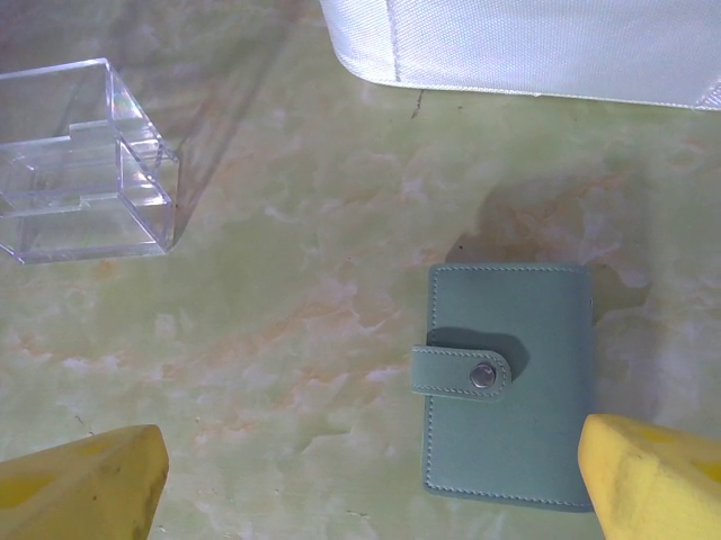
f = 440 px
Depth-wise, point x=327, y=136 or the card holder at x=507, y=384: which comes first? the card holder at x=507, y=384
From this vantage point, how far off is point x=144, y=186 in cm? 26.0 centimetres
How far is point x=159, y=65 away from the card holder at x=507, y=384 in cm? 29.1 centimetres
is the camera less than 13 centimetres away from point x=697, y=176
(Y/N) N
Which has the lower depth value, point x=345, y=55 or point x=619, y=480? point x=619, y=480
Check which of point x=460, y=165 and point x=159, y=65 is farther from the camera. point x=159, y=65
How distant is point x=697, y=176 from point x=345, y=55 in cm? 19.8 centimetres
